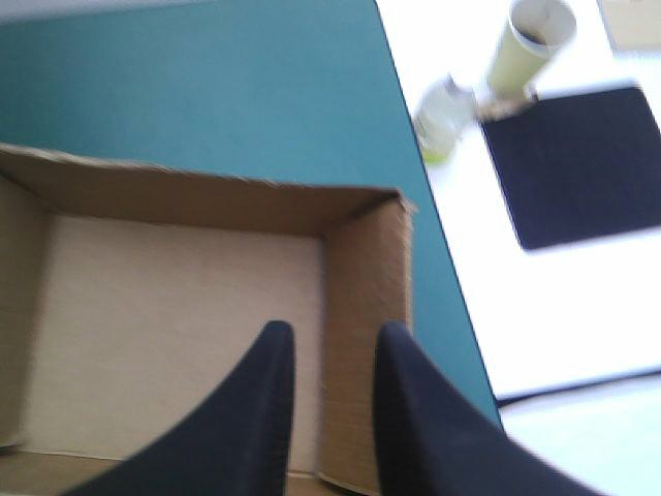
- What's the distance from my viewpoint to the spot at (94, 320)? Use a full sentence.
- The spot at (94, 320) lies at roughly 15.2 in from the camera.
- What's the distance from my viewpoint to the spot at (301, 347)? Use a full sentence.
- The spot at (301, 347) lies at roughly 15.5 in from the camera.
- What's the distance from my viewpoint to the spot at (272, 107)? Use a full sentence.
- The spot at (272, 107) lies at roughly 18.0 in from the camera.
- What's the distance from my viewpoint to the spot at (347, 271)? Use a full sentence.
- The spot at (347, 271) lies at roughly 14.8 in from the camera.
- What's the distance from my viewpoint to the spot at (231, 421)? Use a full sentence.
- The spot at (231, 421) lies at roughly 3.0 in from the camera.
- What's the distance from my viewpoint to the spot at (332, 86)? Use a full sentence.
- The spot at (332, 86) lies at roughly 18.4 in from the camera.
